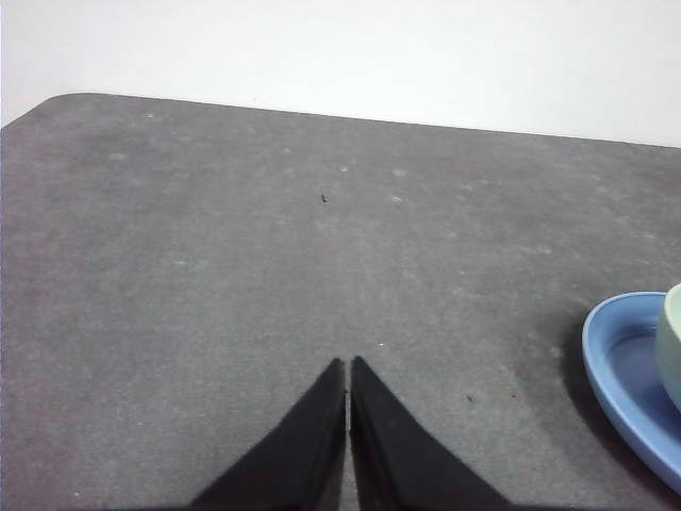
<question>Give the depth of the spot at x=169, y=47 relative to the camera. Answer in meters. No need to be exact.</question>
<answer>The depth is 0.64 meters.</answer>
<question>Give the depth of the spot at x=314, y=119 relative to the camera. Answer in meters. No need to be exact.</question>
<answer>Approximately 0.69 meters.</answer>
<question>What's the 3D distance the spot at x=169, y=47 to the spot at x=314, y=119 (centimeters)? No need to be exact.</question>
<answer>I get 21 centimeters.</answer>
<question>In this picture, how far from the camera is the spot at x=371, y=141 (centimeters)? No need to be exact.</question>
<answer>Looks like 64 centimeters.</answer>
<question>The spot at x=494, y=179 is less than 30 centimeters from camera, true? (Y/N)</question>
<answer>N.</answer>
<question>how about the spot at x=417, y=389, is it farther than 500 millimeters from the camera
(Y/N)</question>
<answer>N.</answer>
